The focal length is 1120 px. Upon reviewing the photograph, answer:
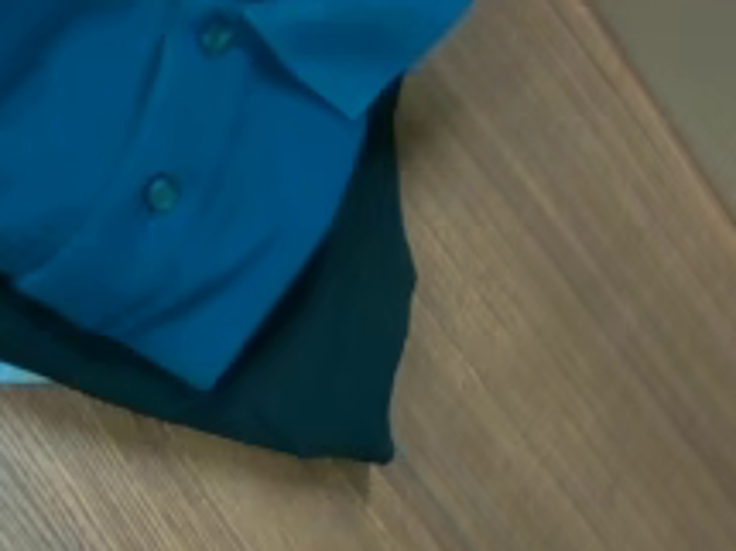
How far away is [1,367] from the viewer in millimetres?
413

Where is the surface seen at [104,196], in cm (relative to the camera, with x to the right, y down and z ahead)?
(-8.5, -2.5, 35.5)

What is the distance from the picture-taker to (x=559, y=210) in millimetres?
574

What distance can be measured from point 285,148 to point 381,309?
8.5 centimetres

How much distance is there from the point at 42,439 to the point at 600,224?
0.30 metres

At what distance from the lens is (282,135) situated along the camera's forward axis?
1.284 ft

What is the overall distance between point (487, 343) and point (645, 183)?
13.6cm

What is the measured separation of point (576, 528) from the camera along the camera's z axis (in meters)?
0.52

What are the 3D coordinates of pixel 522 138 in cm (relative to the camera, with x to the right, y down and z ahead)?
(7.2, -6.6, 57.7)

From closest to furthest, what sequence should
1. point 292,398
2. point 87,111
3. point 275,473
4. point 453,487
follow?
point 87,111
point 292,398
point 275,473
point 453,487

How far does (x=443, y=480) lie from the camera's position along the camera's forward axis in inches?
19.59

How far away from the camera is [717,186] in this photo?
624 millimetres

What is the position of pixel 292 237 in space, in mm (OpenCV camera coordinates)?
(-27, -13, 390)

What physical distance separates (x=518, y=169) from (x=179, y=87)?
0.24m

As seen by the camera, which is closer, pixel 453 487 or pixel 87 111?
pixel 87 111

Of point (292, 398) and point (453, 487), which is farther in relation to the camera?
point (453, 487)

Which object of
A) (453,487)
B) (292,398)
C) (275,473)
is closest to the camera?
(292,398)

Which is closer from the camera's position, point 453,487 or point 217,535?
point 217,535

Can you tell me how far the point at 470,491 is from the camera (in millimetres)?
502

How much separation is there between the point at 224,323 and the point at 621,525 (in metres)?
0.24

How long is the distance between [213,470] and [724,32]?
32.9 cm

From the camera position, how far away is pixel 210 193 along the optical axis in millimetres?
374

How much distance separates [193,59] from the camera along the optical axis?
0.38 meters
